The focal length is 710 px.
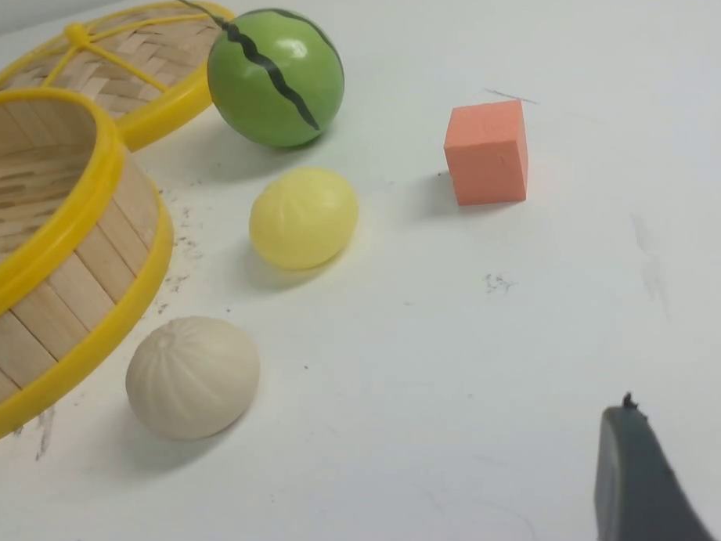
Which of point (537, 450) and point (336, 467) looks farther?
point (336, 467)

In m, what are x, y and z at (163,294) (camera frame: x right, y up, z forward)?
(-0.100, -0.013, 0.373)

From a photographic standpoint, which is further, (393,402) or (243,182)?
(243,182)

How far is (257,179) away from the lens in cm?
42.6

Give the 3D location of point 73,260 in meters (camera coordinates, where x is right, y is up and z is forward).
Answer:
(-0.124, 0.004, 0.324)

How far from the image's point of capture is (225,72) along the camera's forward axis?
0.387 metres

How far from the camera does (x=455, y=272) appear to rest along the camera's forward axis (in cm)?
31.7

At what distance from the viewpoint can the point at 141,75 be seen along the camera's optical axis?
498 millimetres

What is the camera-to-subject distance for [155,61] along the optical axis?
514mm

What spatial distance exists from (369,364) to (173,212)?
188 millimetres

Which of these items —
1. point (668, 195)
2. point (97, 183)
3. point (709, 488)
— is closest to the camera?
point (709, 488)

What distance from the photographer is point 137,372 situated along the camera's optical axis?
0.930 feet

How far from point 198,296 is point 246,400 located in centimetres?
9.0

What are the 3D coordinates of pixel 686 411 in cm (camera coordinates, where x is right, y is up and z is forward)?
(11.0, -4.8, 23.1)

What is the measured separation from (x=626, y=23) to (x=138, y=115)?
1.027ft

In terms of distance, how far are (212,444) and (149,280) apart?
11.0 centimetres

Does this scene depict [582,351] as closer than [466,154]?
Yes

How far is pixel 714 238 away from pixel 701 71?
0.129 m

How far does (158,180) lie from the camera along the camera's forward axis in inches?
18.12

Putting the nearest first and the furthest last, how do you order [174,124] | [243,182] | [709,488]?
[709,488]
[243,182]
[174,124]

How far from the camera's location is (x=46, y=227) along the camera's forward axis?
32.0 cm

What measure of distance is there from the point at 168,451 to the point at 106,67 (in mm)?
314

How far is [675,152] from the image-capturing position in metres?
0.326
